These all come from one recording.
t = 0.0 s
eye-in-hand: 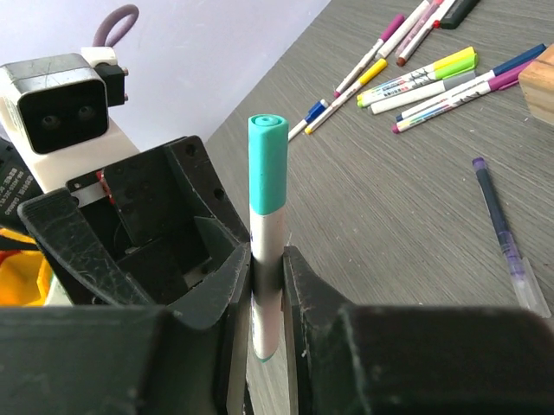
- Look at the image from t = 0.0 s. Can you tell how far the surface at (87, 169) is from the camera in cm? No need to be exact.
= 19
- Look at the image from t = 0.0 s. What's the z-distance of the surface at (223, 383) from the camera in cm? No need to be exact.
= 6
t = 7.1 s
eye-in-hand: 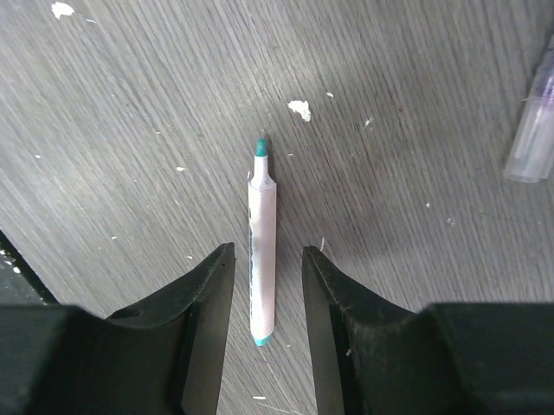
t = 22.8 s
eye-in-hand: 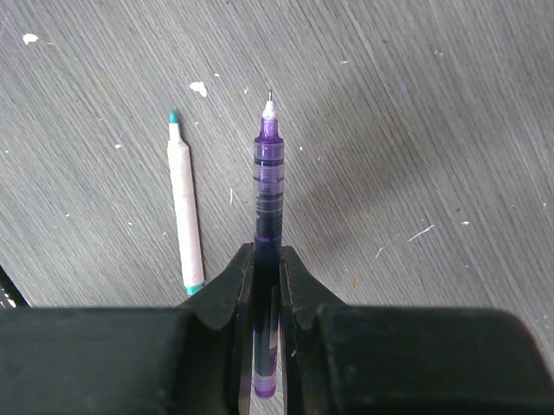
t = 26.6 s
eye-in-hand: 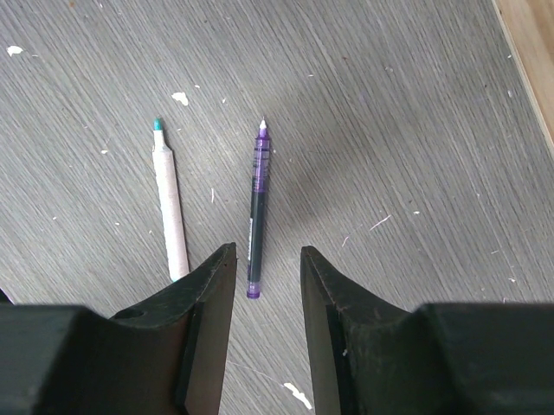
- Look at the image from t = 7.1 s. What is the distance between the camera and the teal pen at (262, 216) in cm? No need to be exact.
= 16
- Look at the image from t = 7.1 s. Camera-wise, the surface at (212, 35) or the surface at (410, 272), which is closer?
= surface at (212, 35)
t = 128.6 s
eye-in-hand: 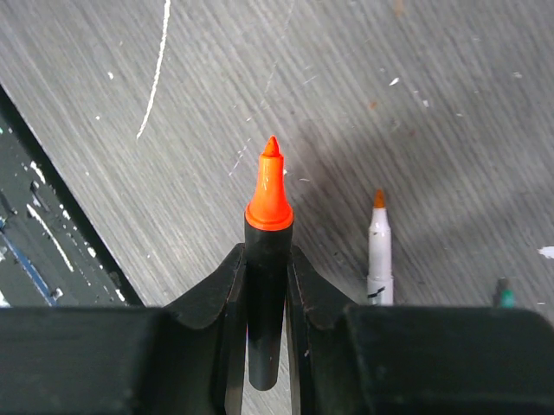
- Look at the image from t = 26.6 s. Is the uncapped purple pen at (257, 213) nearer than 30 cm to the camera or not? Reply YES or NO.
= YES
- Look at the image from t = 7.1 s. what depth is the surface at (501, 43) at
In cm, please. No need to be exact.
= 12
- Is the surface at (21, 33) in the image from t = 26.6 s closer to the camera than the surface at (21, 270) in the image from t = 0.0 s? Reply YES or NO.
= YES
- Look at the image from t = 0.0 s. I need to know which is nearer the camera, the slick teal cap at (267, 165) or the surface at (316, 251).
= slick teal cap at (267, 165)
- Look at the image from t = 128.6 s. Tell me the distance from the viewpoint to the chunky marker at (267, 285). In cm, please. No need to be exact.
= 12
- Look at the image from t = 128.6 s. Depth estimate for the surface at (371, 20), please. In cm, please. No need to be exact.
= 12
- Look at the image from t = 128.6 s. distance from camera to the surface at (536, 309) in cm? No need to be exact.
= 12
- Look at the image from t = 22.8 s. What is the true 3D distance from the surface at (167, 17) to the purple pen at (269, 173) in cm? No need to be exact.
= 14
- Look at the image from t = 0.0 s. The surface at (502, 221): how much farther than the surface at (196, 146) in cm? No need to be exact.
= 5
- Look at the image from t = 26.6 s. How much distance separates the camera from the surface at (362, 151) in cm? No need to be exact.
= 22
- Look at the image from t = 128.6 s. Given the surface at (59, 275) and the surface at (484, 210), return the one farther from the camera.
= surface at (59, 275)
